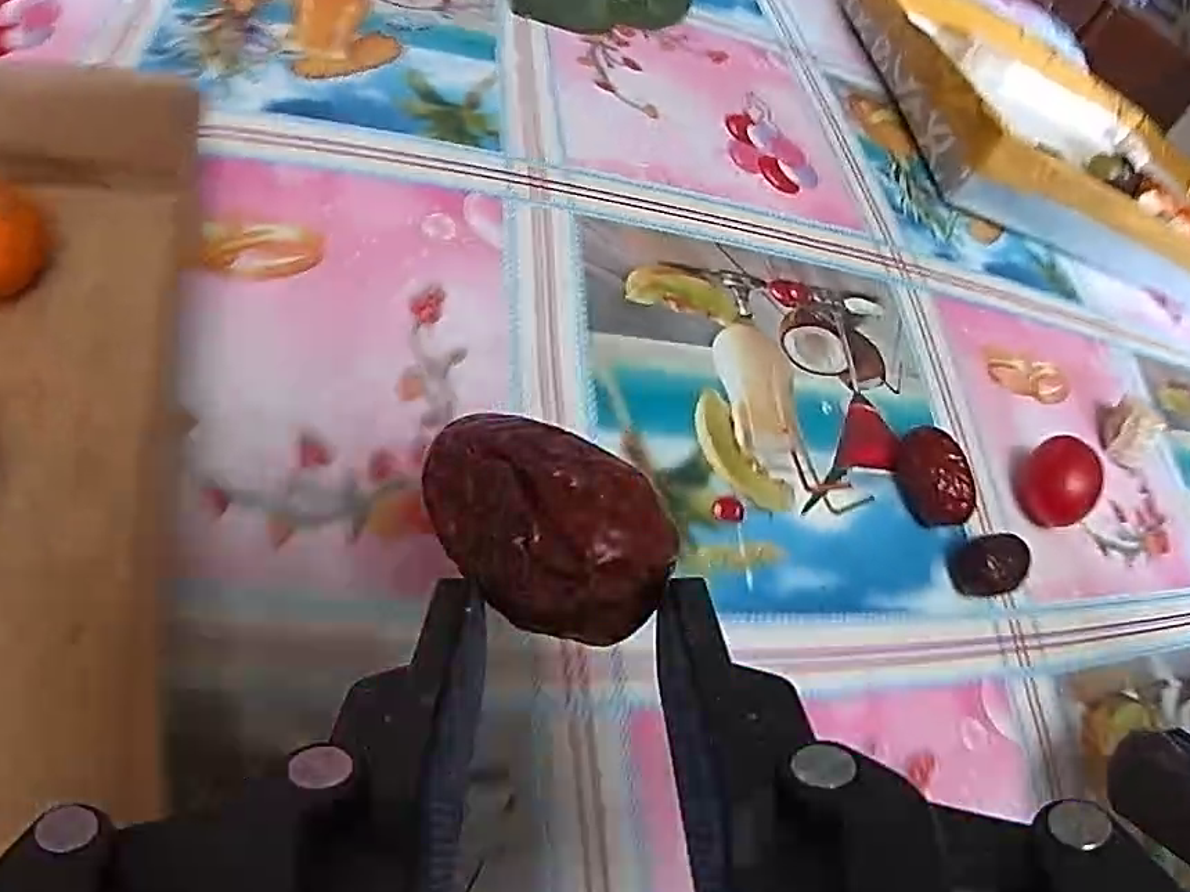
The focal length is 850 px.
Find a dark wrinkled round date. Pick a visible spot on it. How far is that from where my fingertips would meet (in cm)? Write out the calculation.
Where the fingertips would meet: at (569, 602), depth ≈ 13.1 cm
Dark wrinkled round date: at (563, 538), depth ≈ 11.4 cm
Forward = object depth − fingertip depth = 11.4 − 13.1 = -1.7 cm
Right of the fingertips ≈ -0.1 cm
Down from the fingertips ≈ -1.3 cm
Total distance = √(forward² + right² + down²) = √((-1.7)² + (-0.1)² + (-1.3)²) = 2.1 cm
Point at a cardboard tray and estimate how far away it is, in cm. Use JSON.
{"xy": [987, 163], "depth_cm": 33.2}
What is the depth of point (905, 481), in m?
0.240
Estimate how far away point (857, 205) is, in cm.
32.6
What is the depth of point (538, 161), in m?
0.271
